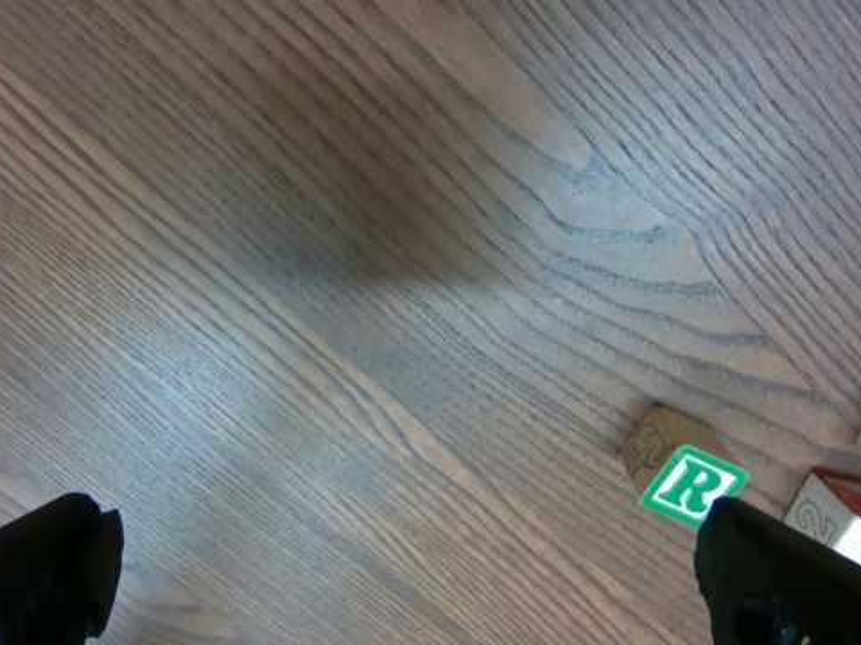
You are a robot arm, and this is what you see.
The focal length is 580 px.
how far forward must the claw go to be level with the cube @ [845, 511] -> 97 mm
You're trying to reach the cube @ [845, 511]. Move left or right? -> right
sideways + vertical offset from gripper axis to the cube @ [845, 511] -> right by 177 mm, down by 91 mm
